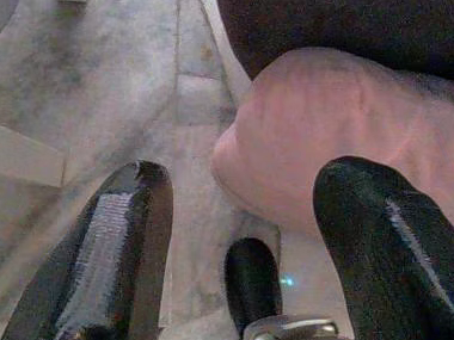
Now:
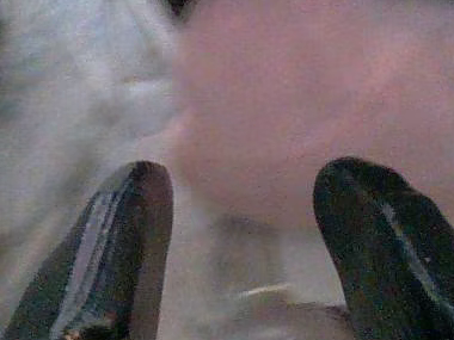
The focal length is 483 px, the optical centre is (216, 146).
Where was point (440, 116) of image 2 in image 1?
[425, 196]
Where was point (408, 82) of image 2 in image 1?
[405, 167]
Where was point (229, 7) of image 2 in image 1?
[281, 86]
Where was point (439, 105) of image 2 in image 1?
[425, 188]
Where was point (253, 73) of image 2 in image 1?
[289, 137]
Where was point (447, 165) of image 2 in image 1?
hidden
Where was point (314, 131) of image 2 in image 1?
hidden
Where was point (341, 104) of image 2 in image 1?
hidden
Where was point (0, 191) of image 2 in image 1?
[62, 148]
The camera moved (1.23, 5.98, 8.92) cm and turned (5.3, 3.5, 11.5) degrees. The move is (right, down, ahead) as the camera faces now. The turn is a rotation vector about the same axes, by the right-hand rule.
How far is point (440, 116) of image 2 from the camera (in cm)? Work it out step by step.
In image 1: (425, 196)
Lens distortion: small
With the camera's turn undone = (425, 196) rotated by (-5.3, -3.5, -11.5) degrees = (403, 200)
Parallax in y = 200 - 116 = 84 px
Pixels from centre = 200 - 146 = 54 px
Depth = (focal length * move down - pixels from centre * move ahead) / parallax = (483 * 5.98 - 54 * 8.92) / 84 = (2888.34 - 481.68) / 84 = 2406.66 / 84 = 28.7 cm
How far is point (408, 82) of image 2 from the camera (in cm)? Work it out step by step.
In image 1: (405, 167)
Lens distortion: small
With the camera's turn undone = (405, 167) rotated by (-5.3, -3.5, -11.5) degrees = (377, 176)
Parallax in y = 176 - 82 = 94 px
Pixels from centre = 176 - 146 = 30 px
Depth = (focal length * move down - pixels from centre * move ahead) / parallax = (483 * 5.98 - 30 * 8.92) / 94 = (2888.34 - 267.6) / 94 = 2620.74 / 94 = 27.9 cm
